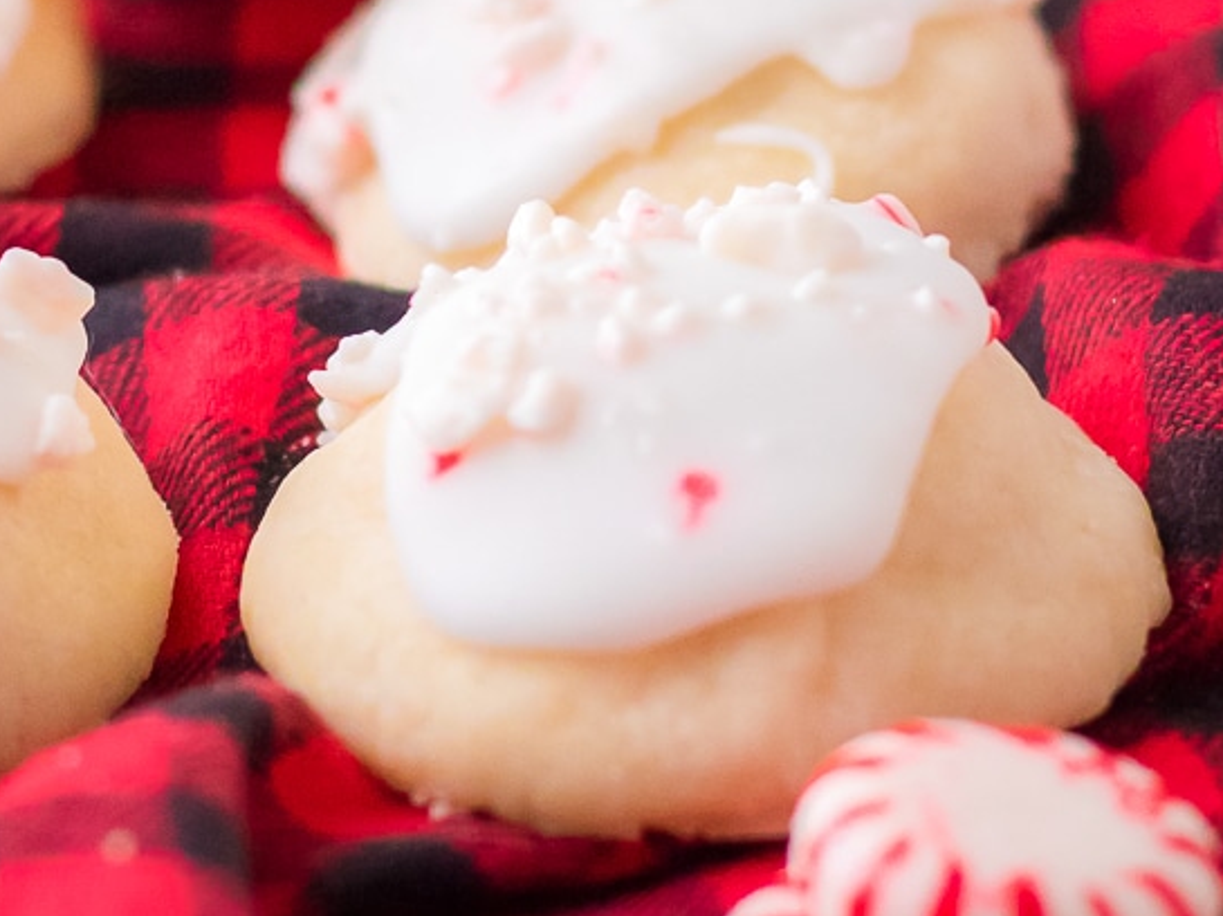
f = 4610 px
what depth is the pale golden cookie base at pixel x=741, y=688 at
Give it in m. 0.253 metres
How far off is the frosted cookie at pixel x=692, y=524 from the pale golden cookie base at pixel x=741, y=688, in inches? 0.4 inches
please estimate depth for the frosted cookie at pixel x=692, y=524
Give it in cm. 25.3 centimetres
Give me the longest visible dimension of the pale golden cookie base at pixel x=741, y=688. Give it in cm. 4.9 centimetres
